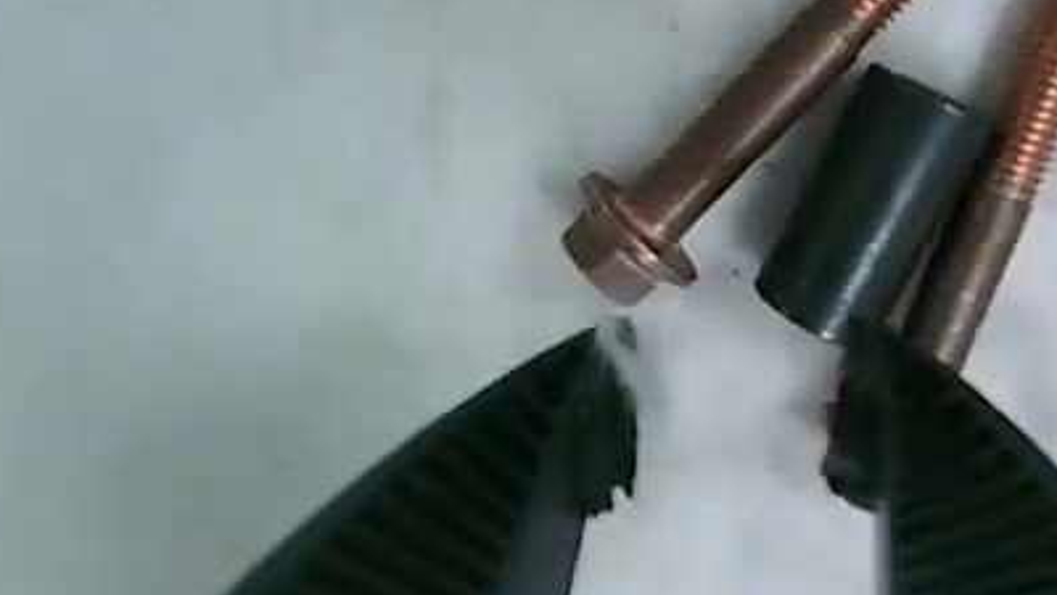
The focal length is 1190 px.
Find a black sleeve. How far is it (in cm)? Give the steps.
Pixel: (870, 199)
Opposite edges: (809, 332), (933, 90)
Span in the image = √((933 - 809)² + (332 - 90)²) = 272 px
Actual span ≈ 3.5 cm
Distance = focal length × actual span / span in the image = 1190 × 3.5 / 272 = 15.3 cm
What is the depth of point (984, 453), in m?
0.11
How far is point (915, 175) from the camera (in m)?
0.15
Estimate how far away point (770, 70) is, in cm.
16.0
